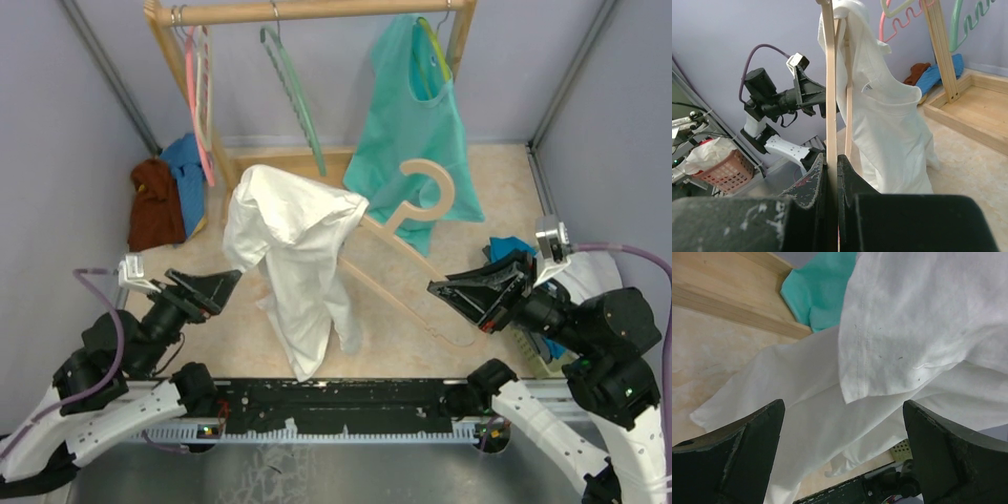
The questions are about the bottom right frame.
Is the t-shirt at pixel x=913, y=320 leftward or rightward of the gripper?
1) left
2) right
2
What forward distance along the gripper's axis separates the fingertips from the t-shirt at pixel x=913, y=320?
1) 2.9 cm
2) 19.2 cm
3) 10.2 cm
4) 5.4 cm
4
